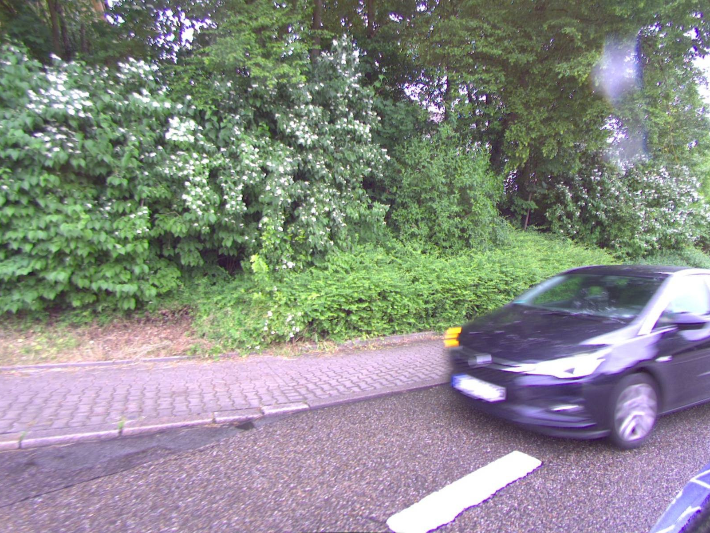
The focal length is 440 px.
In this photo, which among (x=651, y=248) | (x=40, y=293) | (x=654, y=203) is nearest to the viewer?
(x=40, y=293)

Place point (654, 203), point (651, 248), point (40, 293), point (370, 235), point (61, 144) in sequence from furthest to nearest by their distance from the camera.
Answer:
point (654, 203) > point (651, 248) > point (370, 235) > point (40, 293) > point (61, 144)

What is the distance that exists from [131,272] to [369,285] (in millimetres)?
3481

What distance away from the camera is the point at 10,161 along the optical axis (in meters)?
5.30

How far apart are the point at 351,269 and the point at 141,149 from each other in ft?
11.6

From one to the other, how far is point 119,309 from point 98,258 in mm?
750

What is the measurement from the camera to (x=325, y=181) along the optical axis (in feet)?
24.7

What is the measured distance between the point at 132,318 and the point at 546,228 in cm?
1281

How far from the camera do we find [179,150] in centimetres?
604

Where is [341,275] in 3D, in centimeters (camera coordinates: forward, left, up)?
(690, 21, -13)

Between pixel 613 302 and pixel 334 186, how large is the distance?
4.55 metres

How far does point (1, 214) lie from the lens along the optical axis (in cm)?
521

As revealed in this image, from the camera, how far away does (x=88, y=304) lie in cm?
627

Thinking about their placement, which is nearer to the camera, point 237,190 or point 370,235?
point 237,190

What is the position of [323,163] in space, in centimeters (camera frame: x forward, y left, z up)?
(710, 52, 161)

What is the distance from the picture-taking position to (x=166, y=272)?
6516mm

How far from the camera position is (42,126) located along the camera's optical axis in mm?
5386

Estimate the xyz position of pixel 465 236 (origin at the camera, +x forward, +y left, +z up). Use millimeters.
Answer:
(8981, -2240, 584)

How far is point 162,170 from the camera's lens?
578 centimetres

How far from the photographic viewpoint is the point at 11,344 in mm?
5461

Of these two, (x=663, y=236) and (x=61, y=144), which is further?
(x=663, y=236)

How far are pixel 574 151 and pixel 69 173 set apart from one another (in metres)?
11.0

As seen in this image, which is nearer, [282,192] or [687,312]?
[687,312]
